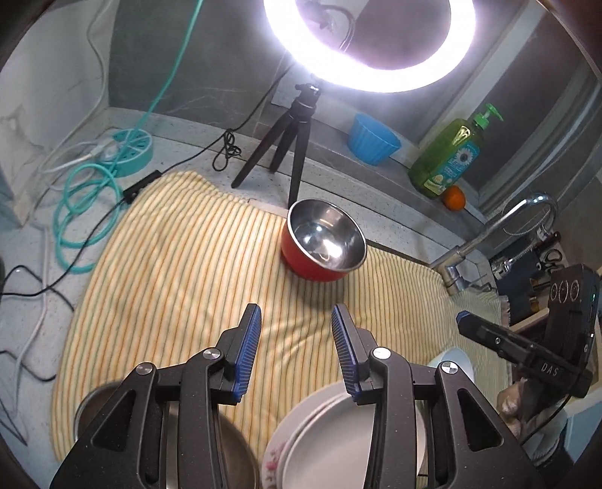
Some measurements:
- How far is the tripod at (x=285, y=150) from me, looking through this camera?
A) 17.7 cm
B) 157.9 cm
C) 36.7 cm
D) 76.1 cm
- C
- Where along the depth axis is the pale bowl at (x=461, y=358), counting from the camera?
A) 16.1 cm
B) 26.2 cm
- B
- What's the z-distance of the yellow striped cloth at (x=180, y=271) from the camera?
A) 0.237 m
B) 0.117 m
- A
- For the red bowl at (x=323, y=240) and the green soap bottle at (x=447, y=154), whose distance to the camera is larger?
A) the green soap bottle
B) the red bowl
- A
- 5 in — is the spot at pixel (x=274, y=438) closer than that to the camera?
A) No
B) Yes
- A
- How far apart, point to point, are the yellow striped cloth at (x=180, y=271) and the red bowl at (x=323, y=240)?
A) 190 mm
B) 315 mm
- A
